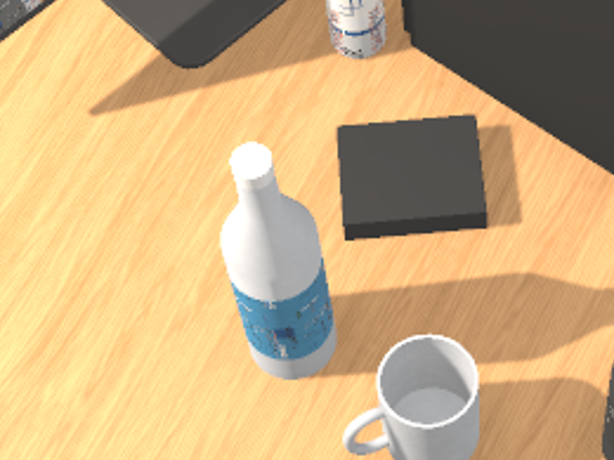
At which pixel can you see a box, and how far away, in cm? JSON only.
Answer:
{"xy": [412, 178], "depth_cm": 158.8}

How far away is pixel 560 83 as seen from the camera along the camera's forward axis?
5.081 ft

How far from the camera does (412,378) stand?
1.49 m

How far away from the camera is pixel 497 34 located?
156.2cm

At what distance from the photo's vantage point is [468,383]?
1.46 metres

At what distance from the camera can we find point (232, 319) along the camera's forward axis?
157.1cm

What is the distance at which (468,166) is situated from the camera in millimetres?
1589
